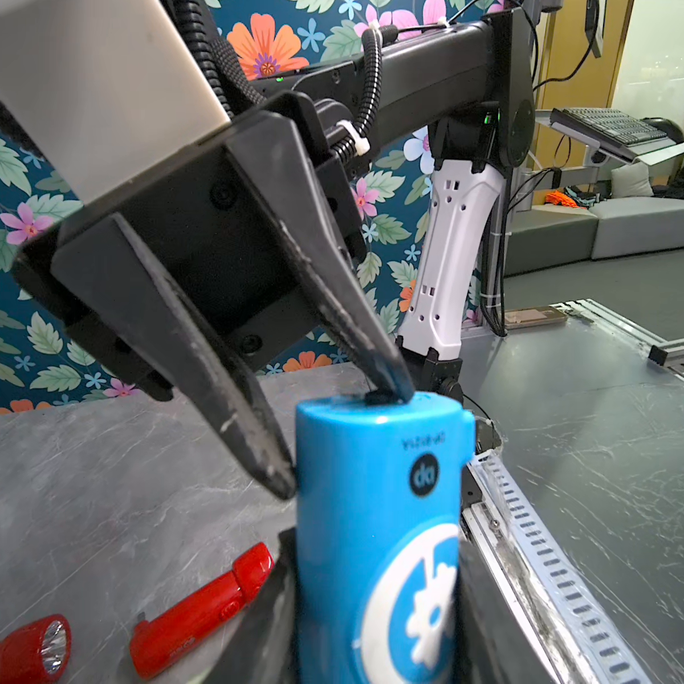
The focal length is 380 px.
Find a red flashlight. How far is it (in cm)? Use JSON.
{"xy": [166, 637], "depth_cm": 31.9}
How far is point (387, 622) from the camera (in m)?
0.064
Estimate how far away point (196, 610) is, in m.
0.333
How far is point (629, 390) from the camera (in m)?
0.652
